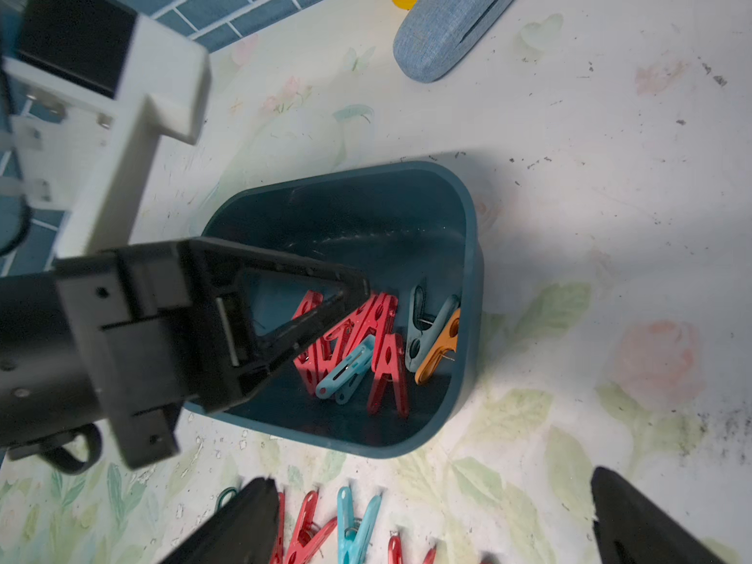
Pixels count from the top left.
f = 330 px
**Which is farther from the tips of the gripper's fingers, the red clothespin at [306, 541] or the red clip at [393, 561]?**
the red clothespin

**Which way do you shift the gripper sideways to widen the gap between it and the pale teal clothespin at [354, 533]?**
right

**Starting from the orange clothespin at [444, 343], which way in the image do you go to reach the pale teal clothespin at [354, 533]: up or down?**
down

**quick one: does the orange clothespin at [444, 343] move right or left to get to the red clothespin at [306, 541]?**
left

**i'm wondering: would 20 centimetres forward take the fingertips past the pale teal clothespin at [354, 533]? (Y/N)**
Y

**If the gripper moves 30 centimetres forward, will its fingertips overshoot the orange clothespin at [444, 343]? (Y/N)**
Y

